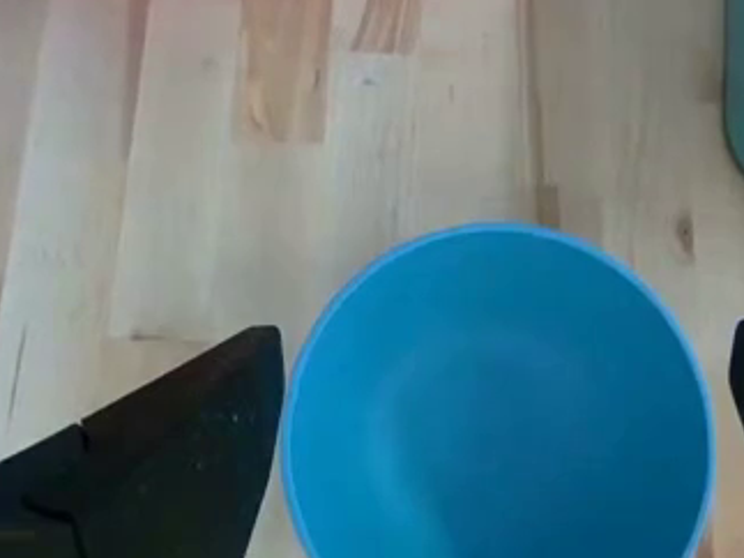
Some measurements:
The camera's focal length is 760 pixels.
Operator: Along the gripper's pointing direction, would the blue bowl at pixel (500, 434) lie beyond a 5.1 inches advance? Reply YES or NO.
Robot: YES
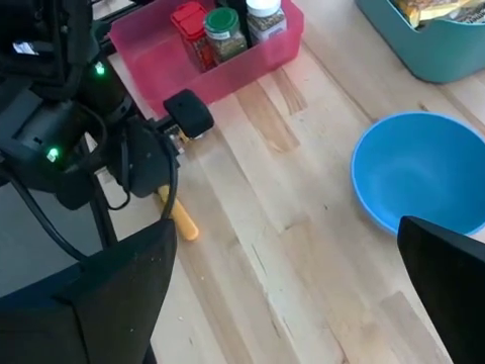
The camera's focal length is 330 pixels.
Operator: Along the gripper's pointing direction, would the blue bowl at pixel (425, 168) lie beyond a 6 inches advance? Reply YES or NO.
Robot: YES
